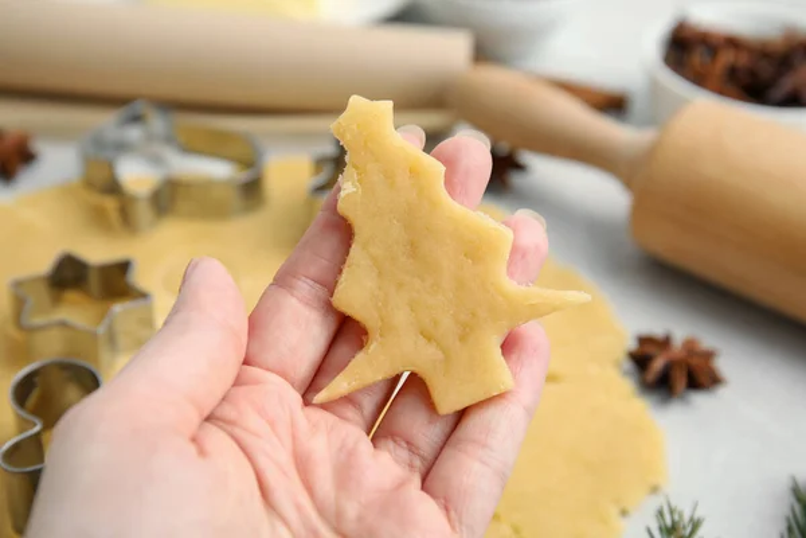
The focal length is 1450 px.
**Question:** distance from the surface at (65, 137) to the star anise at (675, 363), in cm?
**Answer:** about 27.3 cm

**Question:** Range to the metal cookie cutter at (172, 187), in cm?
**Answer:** about 55.0 cm

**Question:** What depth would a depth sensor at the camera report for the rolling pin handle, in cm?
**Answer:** about 56.6 cm

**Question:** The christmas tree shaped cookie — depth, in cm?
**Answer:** about 40.1 cm

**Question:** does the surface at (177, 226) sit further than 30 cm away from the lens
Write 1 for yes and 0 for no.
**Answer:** 1

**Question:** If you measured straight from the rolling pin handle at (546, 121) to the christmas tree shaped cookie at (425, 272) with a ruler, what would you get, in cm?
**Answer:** about 18.1 cm

